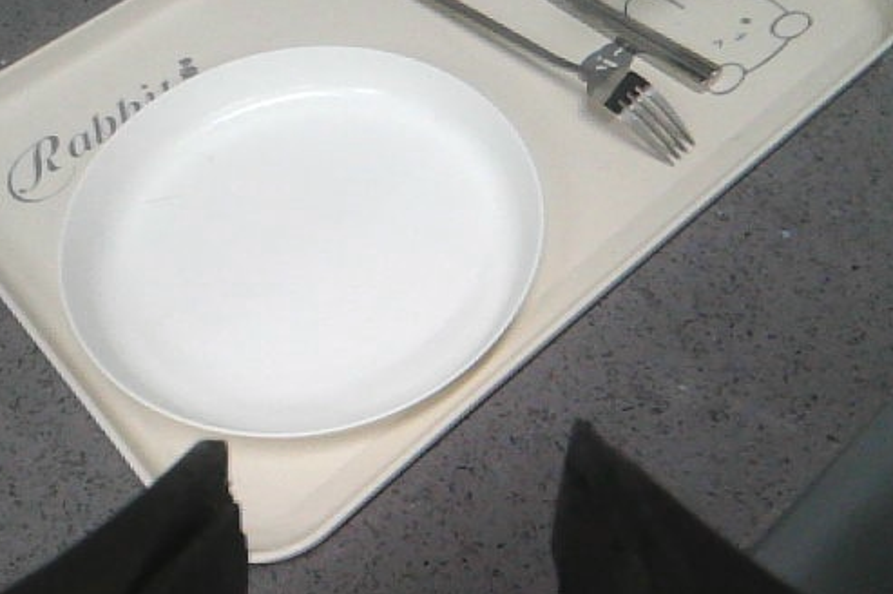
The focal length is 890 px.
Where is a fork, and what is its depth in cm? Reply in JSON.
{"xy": [633, 100], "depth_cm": 36.6}
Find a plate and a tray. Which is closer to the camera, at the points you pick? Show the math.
Plate: at (303, 239), depth: about 35.4 cm
Tray: at (797, 19), depth: about 40.4 cm
Compare the depths: 35.4 < 40.4
Closer to the camera: plate
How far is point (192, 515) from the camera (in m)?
0.096
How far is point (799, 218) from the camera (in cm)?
34.8
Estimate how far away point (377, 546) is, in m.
0.289
